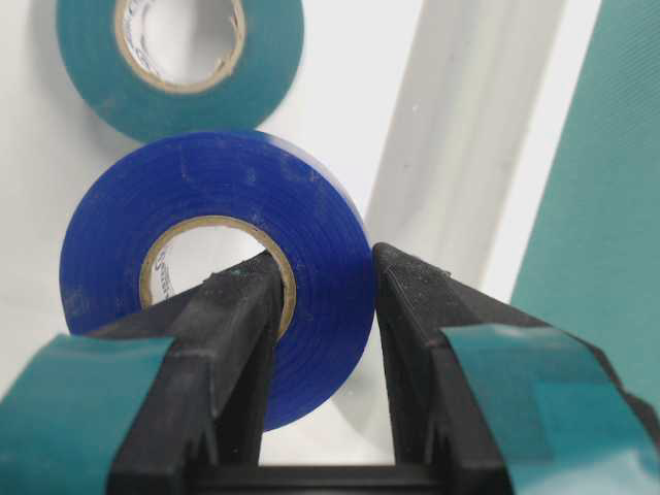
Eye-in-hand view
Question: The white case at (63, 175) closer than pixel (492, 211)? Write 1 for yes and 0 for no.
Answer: 0

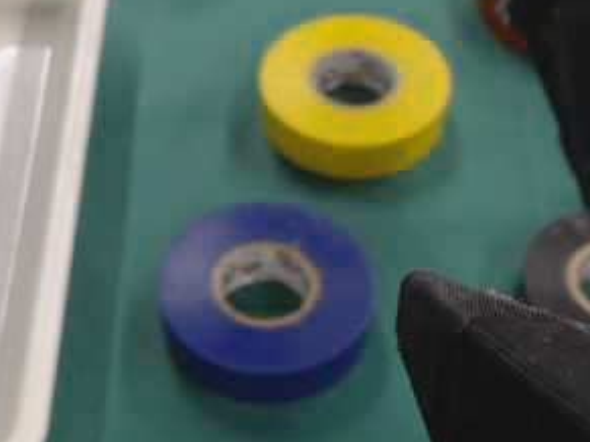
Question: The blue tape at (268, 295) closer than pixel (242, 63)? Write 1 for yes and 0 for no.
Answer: 1

